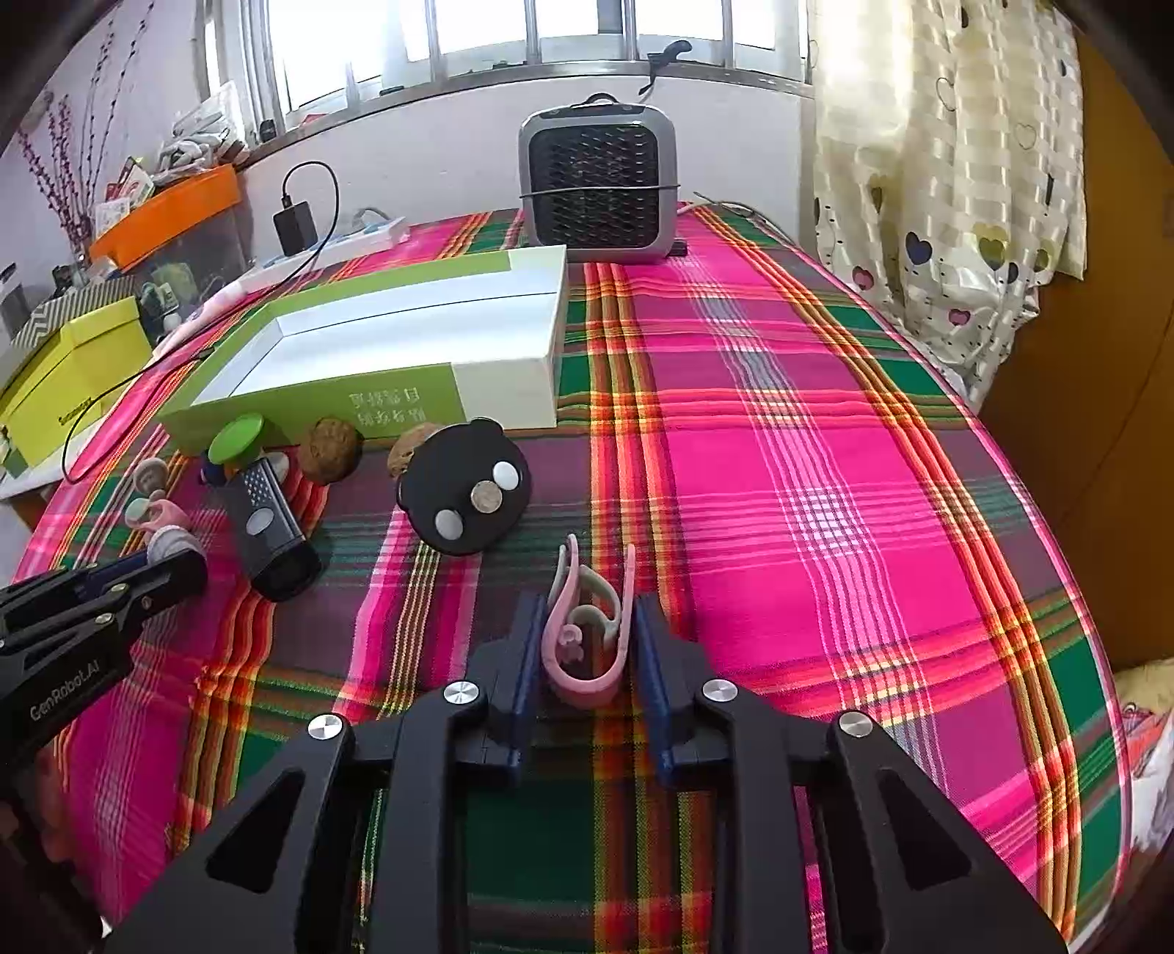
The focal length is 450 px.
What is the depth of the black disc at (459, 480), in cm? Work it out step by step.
Real size ≈ 4.1 cm
Edge pixels: (428, 438), (502, 537)
Size in pixels = sqrt((502 - 428)^2 + (537 - 438)^2) = 124 px
Depth = focal length * real size / size in pixels = 450 * 4.1 / 124 = 14.9 cm
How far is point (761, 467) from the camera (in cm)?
16.6
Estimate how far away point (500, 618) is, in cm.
13.1
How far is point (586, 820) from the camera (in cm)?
9.0
